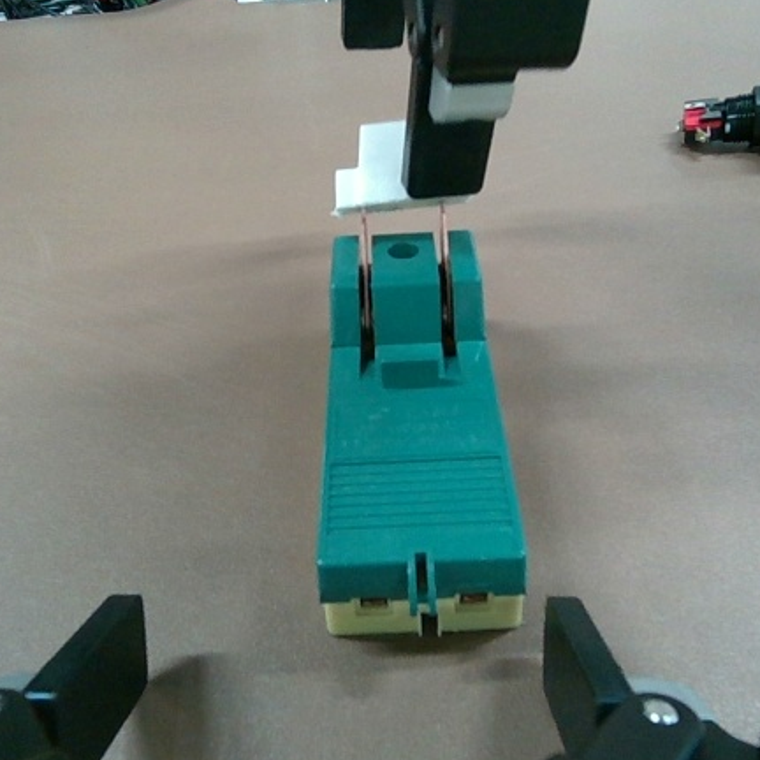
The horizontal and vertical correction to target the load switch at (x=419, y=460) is 1.8 cm to the right and 4.4 cm up.
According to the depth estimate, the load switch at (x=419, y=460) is 15.6 cm from the camera.
